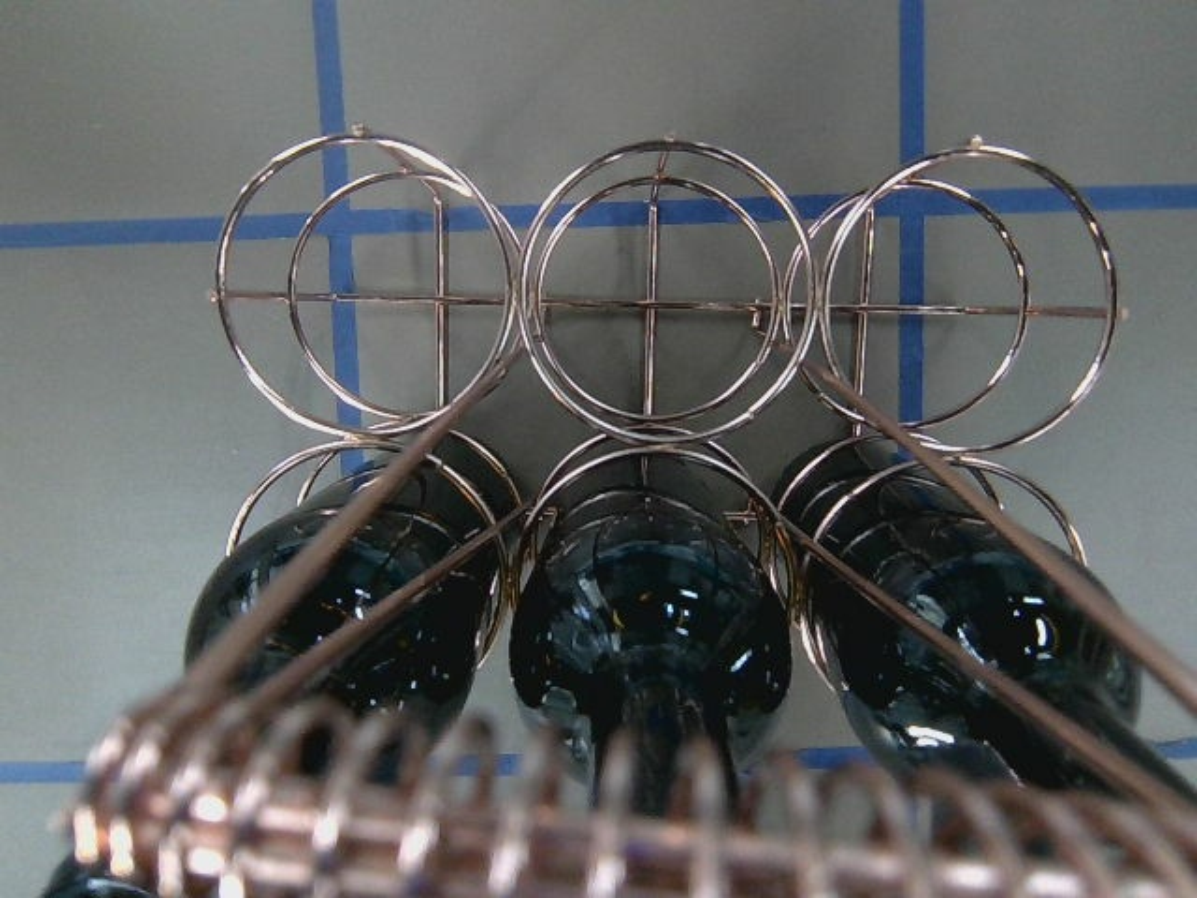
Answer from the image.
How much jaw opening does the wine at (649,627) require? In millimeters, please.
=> Approx. 69 millimeters.
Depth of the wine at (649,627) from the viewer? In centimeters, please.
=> Approx. 18.8 centimeters.
